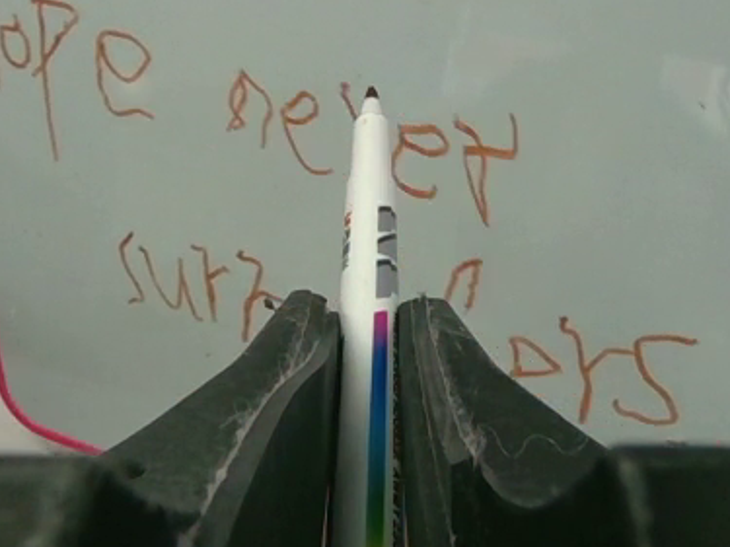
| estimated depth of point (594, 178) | 25 centimeters |
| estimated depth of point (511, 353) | 30 centimeters |
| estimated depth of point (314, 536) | 10 centimeters |
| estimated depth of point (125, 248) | 35 centimeters |
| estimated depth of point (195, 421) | 9 centimeters |
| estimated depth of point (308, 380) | 10 centimeters |
